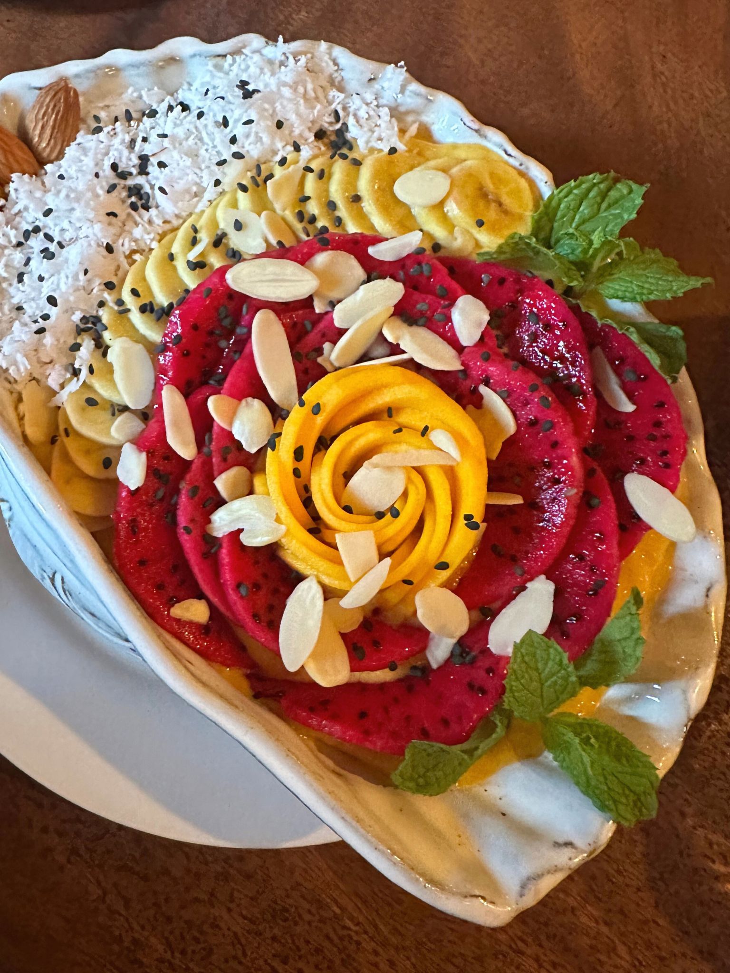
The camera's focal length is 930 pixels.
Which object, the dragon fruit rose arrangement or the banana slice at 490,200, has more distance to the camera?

The farther one is the banana slice.

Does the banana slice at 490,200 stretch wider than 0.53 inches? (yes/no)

Yes.

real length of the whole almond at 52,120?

Somewhere around 1 inch.

